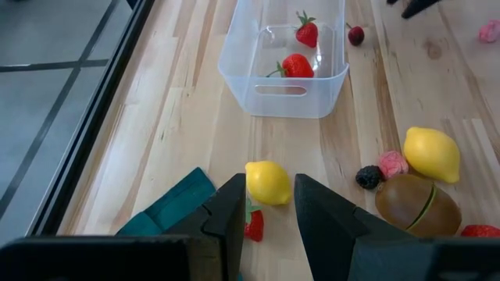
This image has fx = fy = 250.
Moving a pointer leftward across the image, is the bigger lemon at (432,154) reached after the small lemon at (268,182)? no
If a spotlight sweeping sideways lit the small lemon at (268,182) first and then the bigger lemon at (432,154), which way was it moving, left or right? right
After a quarter turn to the right, which edge would the green cloth at (168,207) be closer to, the top or bottom? top
Would a person facing the camera need to reach to their right to get the green cloth at (168,207)? yes
